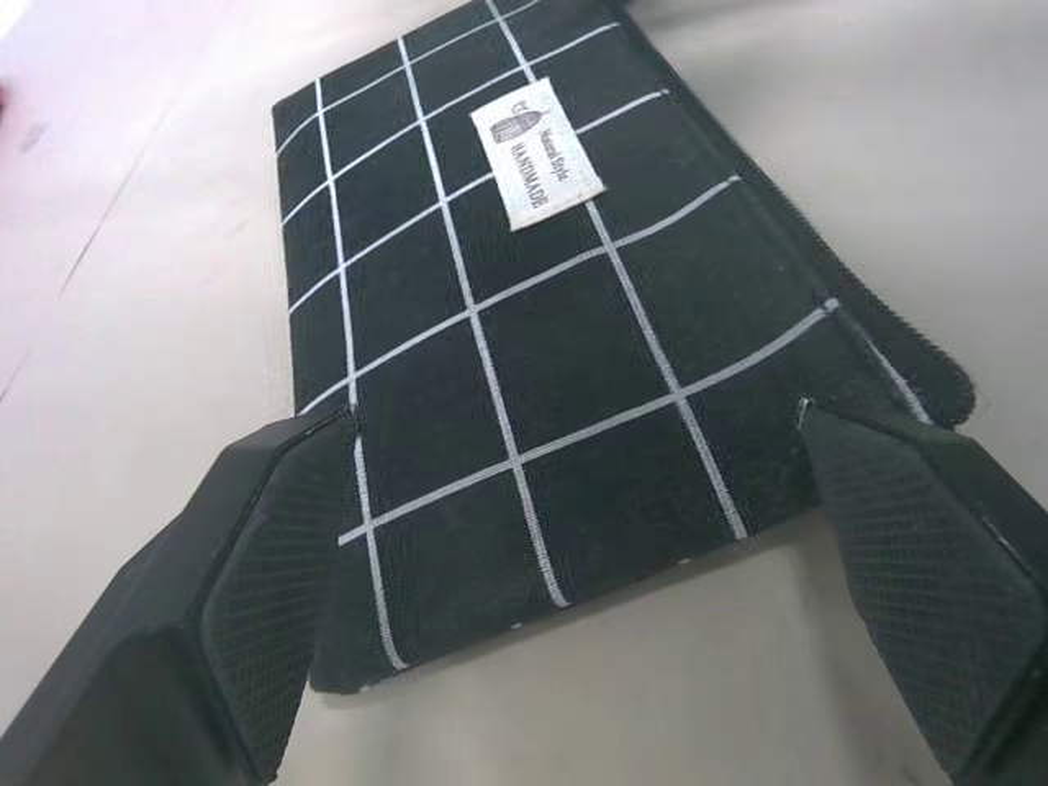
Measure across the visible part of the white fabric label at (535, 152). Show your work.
Physical size ≈ 2.3 cm
Endpoints: (493, 172), (576, 134)
Size in pixels = √((576 − 493)² + (172 − 134)²) = 91 px
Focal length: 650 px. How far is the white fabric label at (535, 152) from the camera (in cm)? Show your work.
Depth = focal length × physical size ÷ size in pixels = 650 × 2.3 ÷ 91 = 16.4 cm
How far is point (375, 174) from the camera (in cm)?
19.3
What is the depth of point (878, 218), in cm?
13.5
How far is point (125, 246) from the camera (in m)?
0.279
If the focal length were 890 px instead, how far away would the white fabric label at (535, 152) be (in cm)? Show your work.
Depth = focal length × physical size ÷ size in pixels = 890 × 2.3 ÷ 91 = 22.5 cm
